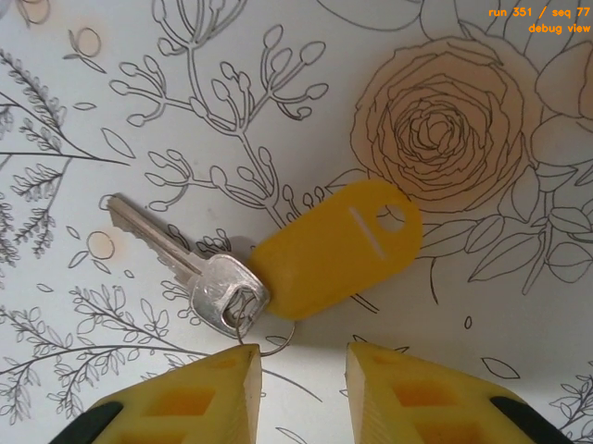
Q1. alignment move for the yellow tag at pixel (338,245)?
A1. Right: 9 millimeters, then up: 29 millimeters.

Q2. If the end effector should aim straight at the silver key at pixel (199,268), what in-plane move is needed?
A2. Left: 29 millimeters, then up: 17 millimeters.

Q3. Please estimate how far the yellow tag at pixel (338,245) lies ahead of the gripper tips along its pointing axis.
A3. Approx. 8 millimeters.

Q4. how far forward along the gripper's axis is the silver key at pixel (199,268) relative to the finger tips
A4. Approx. 16 millimeters.

